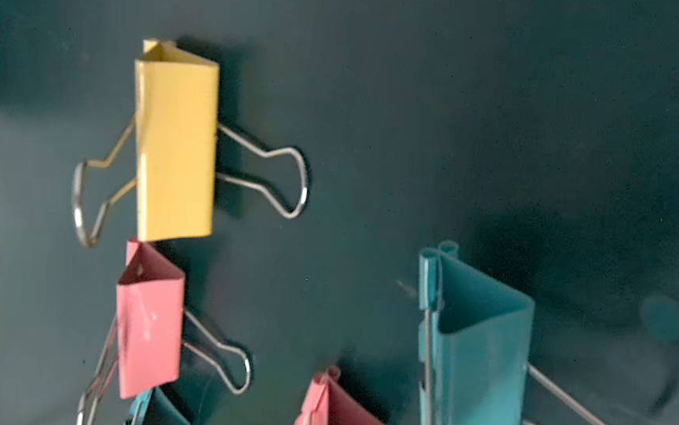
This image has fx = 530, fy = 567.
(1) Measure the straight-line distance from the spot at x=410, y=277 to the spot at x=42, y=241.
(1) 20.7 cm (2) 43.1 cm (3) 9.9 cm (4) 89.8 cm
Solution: 1
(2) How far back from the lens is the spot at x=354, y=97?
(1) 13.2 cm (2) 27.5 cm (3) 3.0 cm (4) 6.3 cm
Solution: 1
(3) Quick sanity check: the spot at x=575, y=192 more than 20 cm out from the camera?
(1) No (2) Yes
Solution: 1
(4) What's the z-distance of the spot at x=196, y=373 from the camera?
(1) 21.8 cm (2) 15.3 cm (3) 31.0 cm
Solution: 1
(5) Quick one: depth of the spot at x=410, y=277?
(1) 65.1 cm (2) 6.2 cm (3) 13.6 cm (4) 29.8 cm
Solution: 3
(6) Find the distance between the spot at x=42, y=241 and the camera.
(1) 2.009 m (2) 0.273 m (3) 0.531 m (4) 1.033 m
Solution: 2
